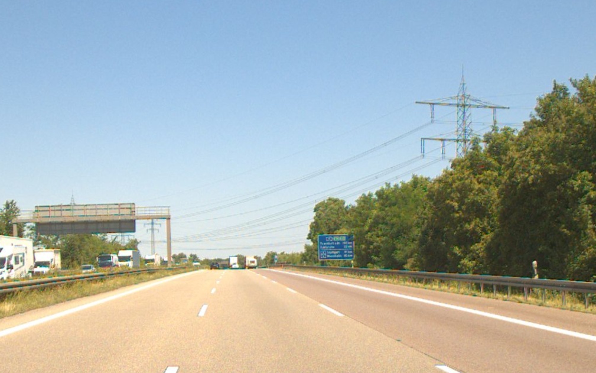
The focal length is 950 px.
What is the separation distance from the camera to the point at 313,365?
532 inches

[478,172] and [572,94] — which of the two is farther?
[478,172]

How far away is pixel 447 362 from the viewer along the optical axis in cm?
1370

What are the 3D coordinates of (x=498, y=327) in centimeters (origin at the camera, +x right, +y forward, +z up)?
(434, 2065, -291)

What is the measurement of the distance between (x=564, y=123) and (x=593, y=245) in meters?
5.24

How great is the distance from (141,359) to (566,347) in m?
7.07

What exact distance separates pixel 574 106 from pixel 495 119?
22.5 metres

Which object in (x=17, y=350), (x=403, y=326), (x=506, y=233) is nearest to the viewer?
(x=17, y=350)

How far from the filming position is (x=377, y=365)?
44.3 ft

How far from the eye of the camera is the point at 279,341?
57.7 feet

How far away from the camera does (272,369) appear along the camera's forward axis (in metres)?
13.0

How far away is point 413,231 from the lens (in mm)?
79635

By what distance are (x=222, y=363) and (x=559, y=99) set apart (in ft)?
112

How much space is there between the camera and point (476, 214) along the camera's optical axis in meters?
60.7

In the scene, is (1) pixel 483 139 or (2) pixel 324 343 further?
(1) pixel 483 139

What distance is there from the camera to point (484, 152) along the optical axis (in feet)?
198

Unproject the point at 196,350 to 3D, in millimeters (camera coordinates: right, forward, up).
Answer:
(-1692, 15696, -2600)

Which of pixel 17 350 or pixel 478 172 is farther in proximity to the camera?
pixel 478 172

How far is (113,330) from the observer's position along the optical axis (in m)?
20.5

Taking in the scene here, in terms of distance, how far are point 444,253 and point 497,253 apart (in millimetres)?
9260

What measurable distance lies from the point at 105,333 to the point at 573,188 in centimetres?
2504

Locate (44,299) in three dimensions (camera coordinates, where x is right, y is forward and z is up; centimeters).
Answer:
(-916, 3401, -388)

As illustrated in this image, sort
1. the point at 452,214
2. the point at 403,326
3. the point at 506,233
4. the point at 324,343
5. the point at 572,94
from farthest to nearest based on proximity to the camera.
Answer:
the point at 452,214 → the point at 506,233 → the point at 572,94 → the point at 403,326 → the point at 324,343
